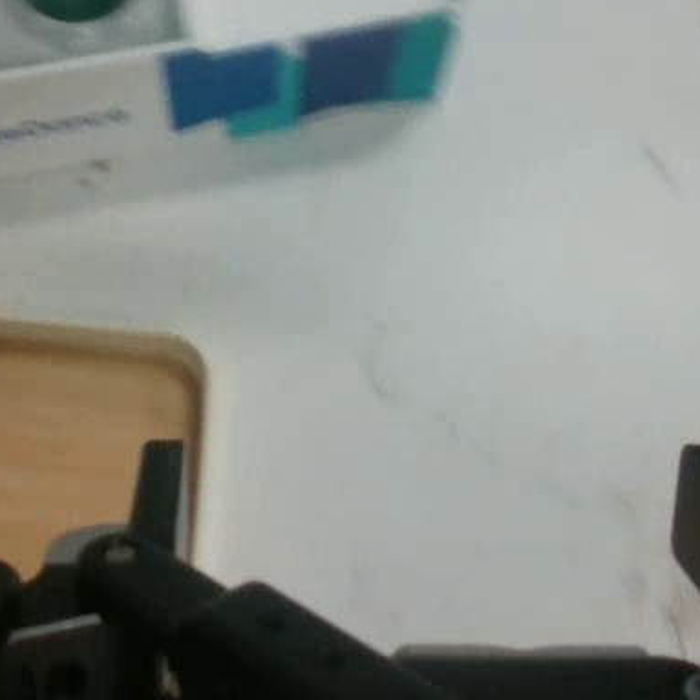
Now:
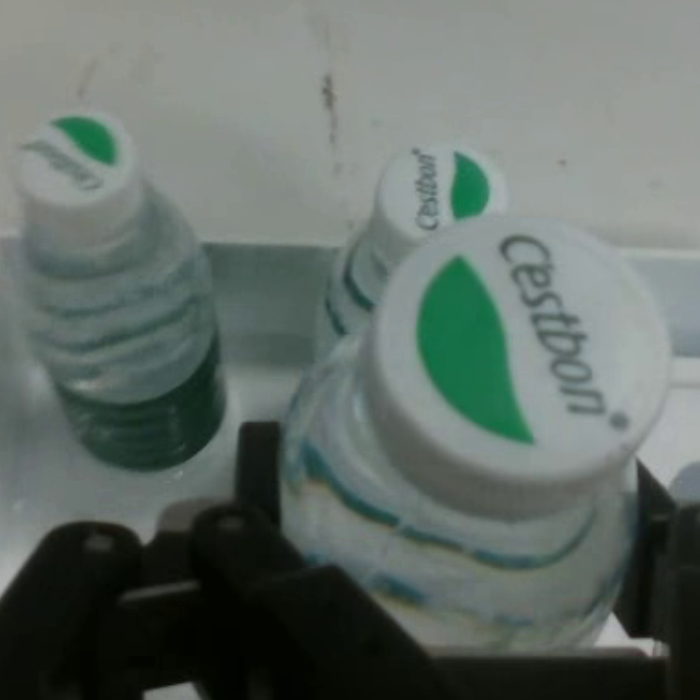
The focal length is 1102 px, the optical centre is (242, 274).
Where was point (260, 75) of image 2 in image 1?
out of view
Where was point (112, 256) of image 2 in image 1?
out of view
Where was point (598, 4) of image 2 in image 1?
out of view
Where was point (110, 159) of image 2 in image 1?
out of view
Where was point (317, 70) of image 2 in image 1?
out of view
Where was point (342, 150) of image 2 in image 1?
out of view
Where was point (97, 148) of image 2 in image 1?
out of view
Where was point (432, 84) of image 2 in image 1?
out of view
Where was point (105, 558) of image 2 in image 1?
on the gripper
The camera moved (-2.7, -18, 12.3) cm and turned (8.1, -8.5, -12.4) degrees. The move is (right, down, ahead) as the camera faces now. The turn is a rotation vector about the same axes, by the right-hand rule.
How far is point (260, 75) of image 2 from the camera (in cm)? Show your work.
Match in image 1: out of view, so can't triangulate
Depth ~ 51.6 cm
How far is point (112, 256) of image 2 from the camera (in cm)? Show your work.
Match in image 1: out of view, so can't triangulate
Depth ~ 29.2 cm
